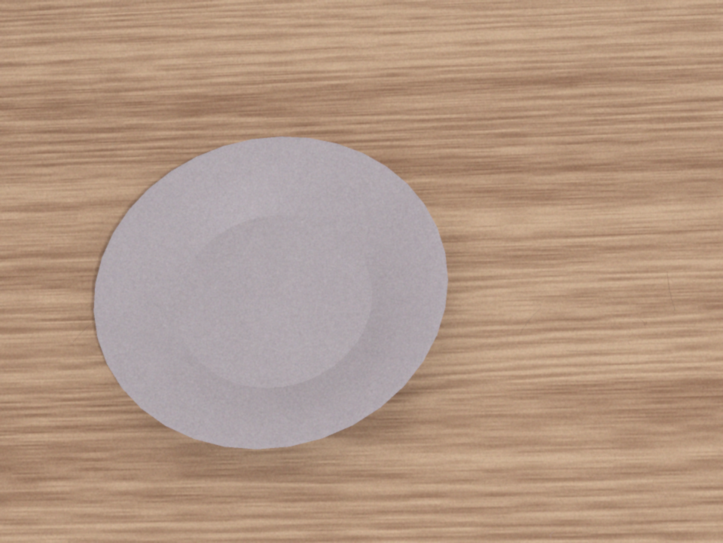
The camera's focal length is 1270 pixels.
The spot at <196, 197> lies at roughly 64.0 cm from the camera.
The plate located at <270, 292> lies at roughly 62.0 cm from the camera.
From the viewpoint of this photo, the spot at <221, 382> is 59.7 cm away.
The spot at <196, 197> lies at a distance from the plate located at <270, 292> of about 6.5 cm.
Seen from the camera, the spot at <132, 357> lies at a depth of 59.5 cm.
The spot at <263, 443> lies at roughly 56.4 cm from the camera.
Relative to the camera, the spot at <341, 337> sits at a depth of 60.5 cm.
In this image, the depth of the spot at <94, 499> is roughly 57.8 cm.
